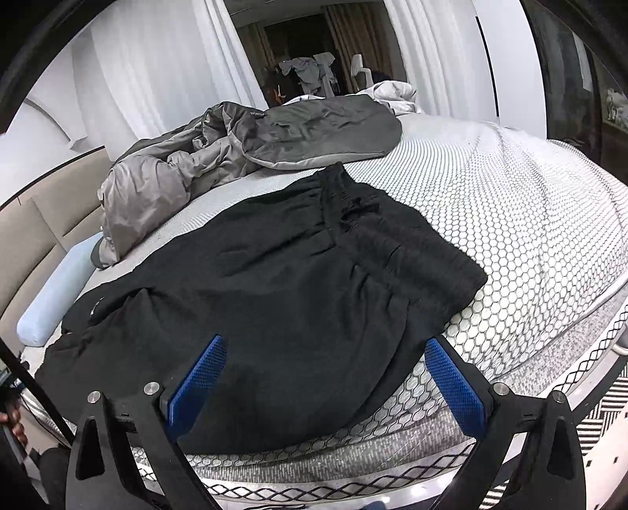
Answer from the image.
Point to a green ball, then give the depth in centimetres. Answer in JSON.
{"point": null, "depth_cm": null}
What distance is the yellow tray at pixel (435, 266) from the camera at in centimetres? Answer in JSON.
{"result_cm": null}
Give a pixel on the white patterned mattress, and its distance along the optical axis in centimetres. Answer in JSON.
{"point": [510, 196], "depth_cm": 24.5}
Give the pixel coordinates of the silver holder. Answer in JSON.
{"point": null}
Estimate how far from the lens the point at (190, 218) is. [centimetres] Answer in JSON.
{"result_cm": 67.5}
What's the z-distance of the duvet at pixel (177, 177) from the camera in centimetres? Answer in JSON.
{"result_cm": 77.2}
